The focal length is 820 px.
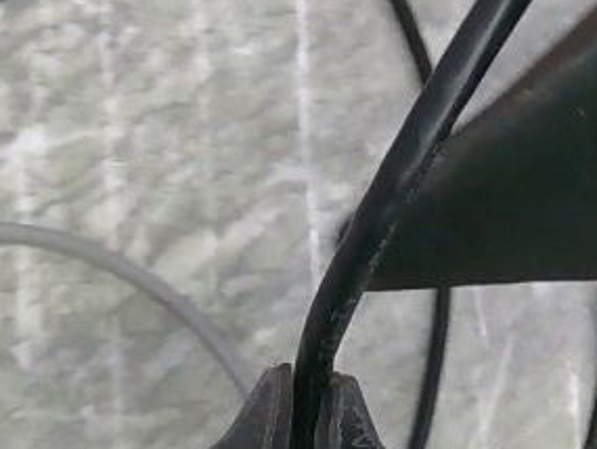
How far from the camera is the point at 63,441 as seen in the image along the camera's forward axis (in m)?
0.266

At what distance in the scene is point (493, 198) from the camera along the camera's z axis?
15.4 cm

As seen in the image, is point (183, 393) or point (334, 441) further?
point (183, 393)

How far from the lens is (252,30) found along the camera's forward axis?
0.314 meters

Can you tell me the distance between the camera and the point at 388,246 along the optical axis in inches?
6.15

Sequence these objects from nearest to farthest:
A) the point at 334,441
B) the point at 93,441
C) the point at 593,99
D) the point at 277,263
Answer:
the point at 334,441 → the point at 593,99 → the point at 93,441 → the point at 277,263

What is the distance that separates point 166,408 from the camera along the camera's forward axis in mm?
281

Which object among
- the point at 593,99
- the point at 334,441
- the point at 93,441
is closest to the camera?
the point at 334,441

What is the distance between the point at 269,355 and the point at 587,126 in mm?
177

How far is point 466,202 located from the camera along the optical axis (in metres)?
0.153

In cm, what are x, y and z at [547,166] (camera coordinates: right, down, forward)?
(4.6, -1.1, 15.2)

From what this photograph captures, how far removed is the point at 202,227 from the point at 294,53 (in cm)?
7.8

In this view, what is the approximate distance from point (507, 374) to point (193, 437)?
0.141 m

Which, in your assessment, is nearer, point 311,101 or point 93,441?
point 93,441

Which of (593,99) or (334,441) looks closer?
(334,441)

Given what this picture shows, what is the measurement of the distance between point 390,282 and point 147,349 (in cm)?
14.3

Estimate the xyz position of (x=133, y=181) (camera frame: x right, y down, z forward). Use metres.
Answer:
(-0.056, -0.014, 0.287)

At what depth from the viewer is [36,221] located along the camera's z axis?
272 millimetres

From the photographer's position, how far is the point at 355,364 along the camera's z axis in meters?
0.314

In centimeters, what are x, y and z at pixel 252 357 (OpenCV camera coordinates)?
(-1.6, 4.9, 29.7)

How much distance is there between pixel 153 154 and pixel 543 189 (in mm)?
169

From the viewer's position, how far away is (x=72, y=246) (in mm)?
268
